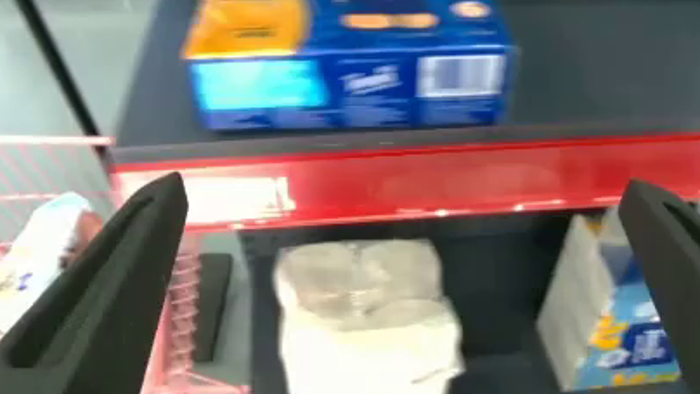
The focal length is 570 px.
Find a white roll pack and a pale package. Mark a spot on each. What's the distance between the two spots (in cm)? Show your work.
White roll pack: pixel (366, 334), depth ≈ 49.7 cm
Pale package: pixel (11, 283), depth ≈ 52.9 cm
Gap in the image plane ≈ 33.1 cm
Depth gap = 52.9 − 49.7 = 3.2 cm
Total distance = √(gap in the image plane² + depth gap²) = √(33.1² + 3.2²) = 33.3 cm
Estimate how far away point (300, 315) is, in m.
0.514
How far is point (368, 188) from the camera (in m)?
0.294
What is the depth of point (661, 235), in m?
0.109
